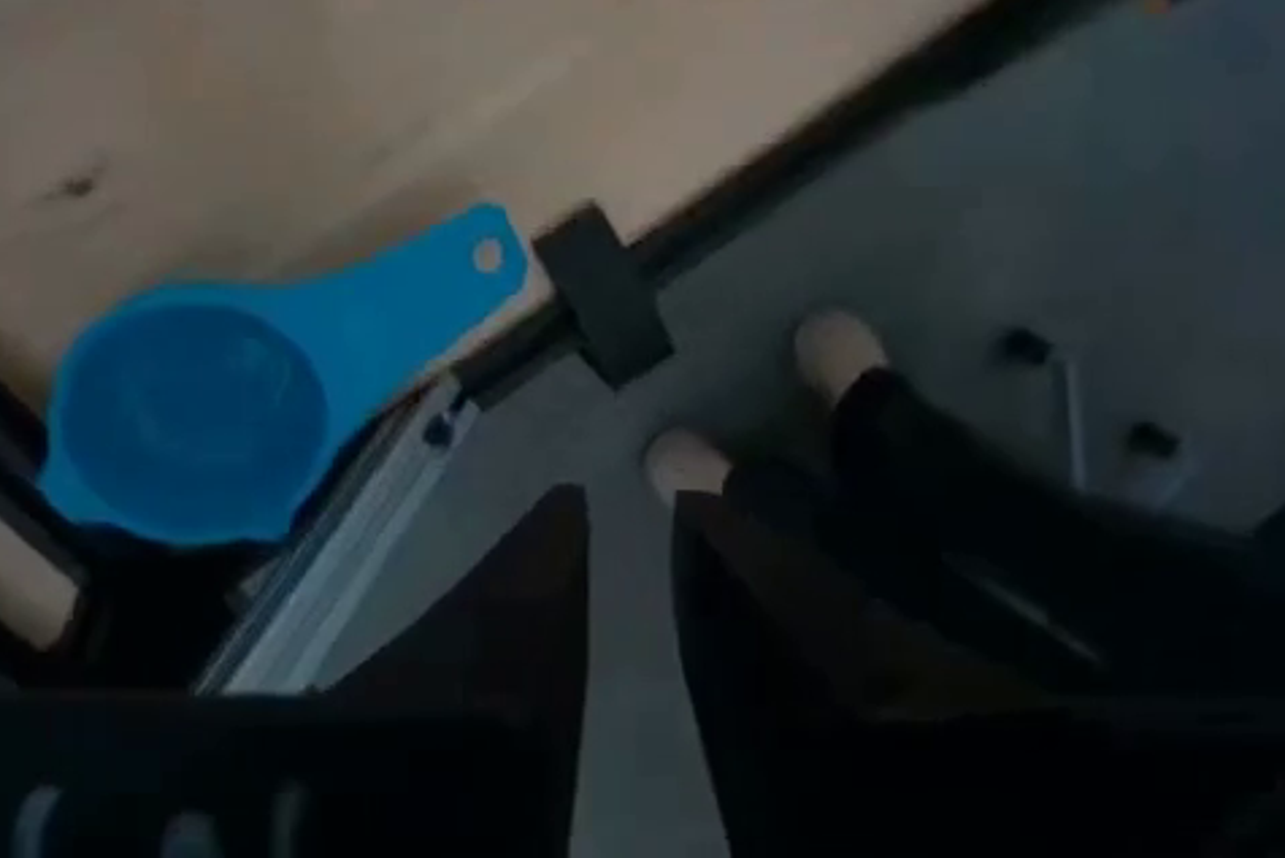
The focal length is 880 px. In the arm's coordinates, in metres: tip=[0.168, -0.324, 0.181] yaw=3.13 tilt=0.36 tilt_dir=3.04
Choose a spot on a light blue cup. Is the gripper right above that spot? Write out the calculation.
Light blue cup: pixel (185, 412)
Where the gripper would land: (399, 257)
Error right in the picture ≈ -0.063 m
Error up in the picture ≈ -0.050 m
Picture right, in the arm's axes = (cos(yaw), sin(yaw)) = (cos(3.13), sin(3.13)) = (-1.000, 0.012)
Picture up, in the arm's axes = (-sin(yaw), cos(yaw)) = (-0.012, -1.000)
Move = error right * picture right + error up * picture up = -0.063 * (-1.000, 0.012) + (-0.050) * (-0.012, -1.000) = (0.064, 0.049) m
New position = tip + move = (0.168, -0.324) + (0.064, 0.049) = (0.232, -0.275) m
Distance to move = sqrt(0.064^2 + 0.049^2) = 0.081 m
Lined up (within 0.02 m)? 0.081 >= 0.02, so no
